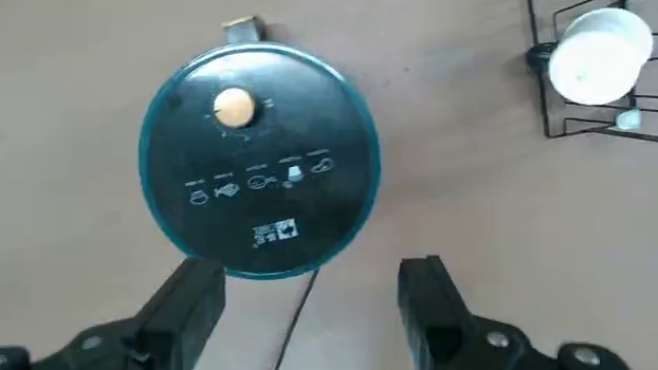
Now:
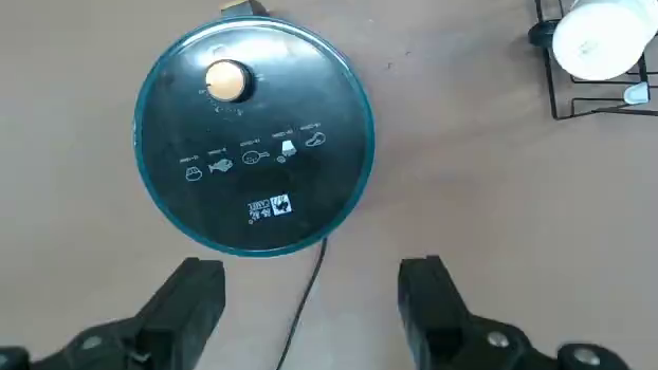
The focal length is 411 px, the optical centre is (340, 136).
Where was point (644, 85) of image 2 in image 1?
[636, 111]
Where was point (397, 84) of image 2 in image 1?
[395, 100]
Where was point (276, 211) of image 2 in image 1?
[281, 236]
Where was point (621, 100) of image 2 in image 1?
[612, 124]
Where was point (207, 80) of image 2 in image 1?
[216, 107]
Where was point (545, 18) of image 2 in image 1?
[540, 40]
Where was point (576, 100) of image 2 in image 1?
[567, 120]
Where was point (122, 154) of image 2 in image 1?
[117, 165]
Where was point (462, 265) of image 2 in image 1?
[455, 279]
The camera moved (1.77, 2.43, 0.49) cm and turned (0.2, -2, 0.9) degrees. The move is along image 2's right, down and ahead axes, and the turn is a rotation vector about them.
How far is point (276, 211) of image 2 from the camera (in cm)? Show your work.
Match in image 1: (281, 236)
Lens distortion: small
Corrected for the turn = (281, 236) rotated by (-0.2, 2, -0.9) degrees = (297, 238)
Parallax in y = 238 - 211 = 27 px
Pixels from centre = 238 - 136 = 102 px
Depth = (focal length * move down - pixels from centre * move ahead) / parallax = (411 * 2.43 - 102 * 0.49) / 27 = (998.73 - 49.98) / 27 = 948.75 / 27 = 35.1 cm
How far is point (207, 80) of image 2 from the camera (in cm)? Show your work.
Match in image 1: (216, 107)
Lens distortion: small
Corrected for the turn = (216, 107) rotated by (-0.2, 2, -0.9) degrees = (231, 111)
Parallax in y = 111 - 80 = 31 px
Pixels from centre = 111 - 136 = -25 px
Depth = (focal length * move down - pixels from centre * move ahead) / parallax = (411 * 2.43 - (-25) * 0.49) / 31 = (998.73 - (-12.25)) / 31 = 1010.98 / 31 = 32.6 cm
